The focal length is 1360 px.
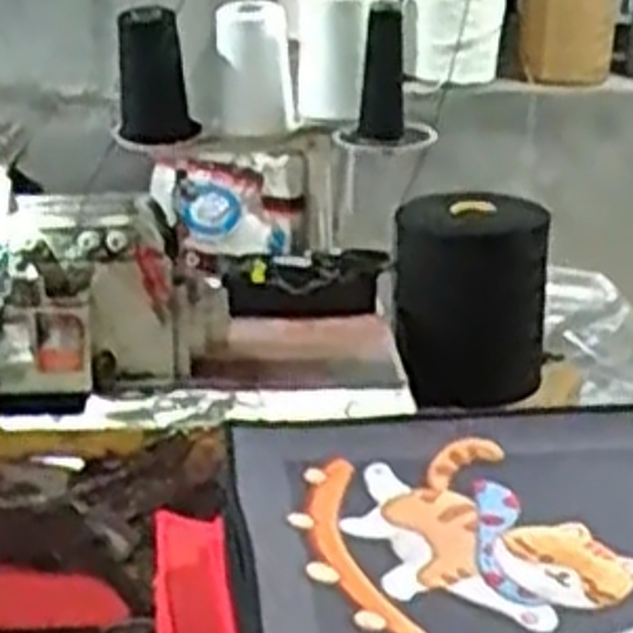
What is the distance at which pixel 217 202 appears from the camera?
256.0cm

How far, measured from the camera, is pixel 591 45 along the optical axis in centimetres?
266.6

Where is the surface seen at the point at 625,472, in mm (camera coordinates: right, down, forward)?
(279, 140, 1229)

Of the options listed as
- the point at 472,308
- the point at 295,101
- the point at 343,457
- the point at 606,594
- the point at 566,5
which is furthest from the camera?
the point at 566,5

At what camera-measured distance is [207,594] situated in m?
1.309

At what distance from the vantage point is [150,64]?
1.771 metres

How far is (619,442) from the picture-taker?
127.1 centimetres

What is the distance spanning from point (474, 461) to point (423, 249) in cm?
79.6

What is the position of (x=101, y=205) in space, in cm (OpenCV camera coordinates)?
(-25.1, -13.1, 159.4)

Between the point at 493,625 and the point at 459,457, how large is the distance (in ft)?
0.804

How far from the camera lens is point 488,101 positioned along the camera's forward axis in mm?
2632

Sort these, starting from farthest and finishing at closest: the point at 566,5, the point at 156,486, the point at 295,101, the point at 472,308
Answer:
the point at 566,5 → the point at 472,308 → the point at 295,101 → the point at 156,486

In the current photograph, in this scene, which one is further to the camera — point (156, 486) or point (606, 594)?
point (156, 486)

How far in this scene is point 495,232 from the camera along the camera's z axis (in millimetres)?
2003

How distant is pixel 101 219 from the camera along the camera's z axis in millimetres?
1597

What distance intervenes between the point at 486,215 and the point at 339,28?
0.480 metres

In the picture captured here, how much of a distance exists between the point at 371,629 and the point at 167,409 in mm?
636

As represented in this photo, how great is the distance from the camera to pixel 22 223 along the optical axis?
1612 millimetres

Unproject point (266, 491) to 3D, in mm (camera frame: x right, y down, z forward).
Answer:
(-44, 151, 1174)

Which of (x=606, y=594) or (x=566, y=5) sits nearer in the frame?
(x=606, y=594)

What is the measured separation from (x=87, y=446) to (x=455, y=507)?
0.542 meters

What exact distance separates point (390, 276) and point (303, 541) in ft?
2.818

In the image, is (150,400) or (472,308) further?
(472,308)
